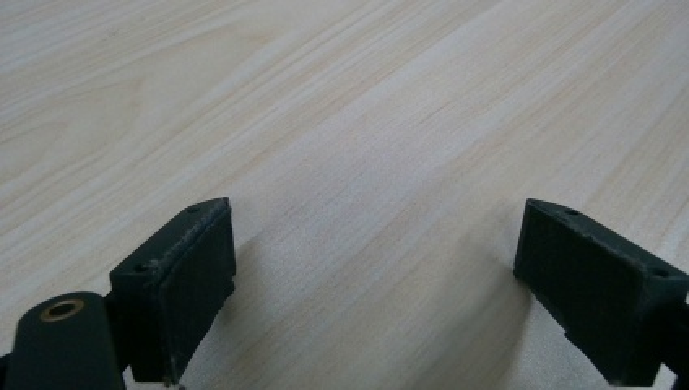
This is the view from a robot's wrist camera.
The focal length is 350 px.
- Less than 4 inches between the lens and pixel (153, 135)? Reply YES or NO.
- NO
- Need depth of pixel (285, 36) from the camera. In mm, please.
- Roughly 187 millimetres
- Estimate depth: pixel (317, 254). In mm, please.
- Roughly 137 millimetres
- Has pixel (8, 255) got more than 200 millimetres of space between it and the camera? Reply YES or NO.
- NO
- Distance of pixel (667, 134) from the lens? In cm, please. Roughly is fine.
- Roughly 16 centimetres
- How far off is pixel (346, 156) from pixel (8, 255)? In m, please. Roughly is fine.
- Roughly 0.14 metres
